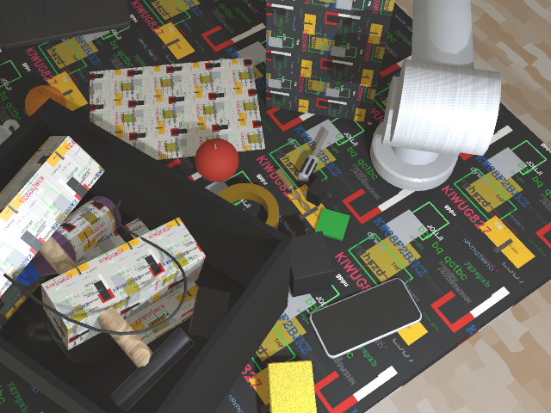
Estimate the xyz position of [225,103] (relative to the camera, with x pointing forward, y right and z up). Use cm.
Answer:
(125.3, -8.8, 18.4)

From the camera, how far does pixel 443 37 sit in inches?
37.01

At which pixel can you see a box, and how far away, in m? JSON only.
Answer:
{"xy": [121, 280], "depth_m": 0.872}

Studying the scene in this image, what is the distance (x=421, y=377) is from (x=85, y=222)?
0.992m

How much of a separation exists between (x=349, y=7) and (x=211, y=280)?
45.5 cm

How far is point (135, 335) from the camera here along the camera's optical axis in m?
0.841

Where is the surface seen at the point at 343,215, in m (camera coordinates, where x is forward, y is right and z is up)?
(1.134, 0.109, -0.015)

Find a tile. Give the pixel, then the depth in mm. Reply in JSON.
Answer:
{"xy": [332, 224], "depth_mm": 1125}

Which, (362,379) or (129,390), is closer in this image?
(129,390)

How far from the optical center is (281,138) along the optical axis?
1.216 m

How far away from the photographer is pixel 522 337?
5.630ft

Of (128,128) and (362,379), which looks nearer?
(362,379)

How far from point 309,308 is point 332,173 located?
0.811ft

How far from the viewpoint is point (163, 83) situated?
1.275m

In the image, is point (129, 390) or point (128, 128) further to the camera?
point (128, 128)

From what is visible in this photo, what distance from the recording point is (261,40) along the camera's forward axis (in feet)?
4.367

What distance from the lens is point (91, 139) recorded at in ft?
3.204

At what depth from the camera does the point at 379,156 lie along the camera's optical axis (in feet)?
3.798

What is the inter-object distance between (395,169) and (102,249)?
48.2 cm
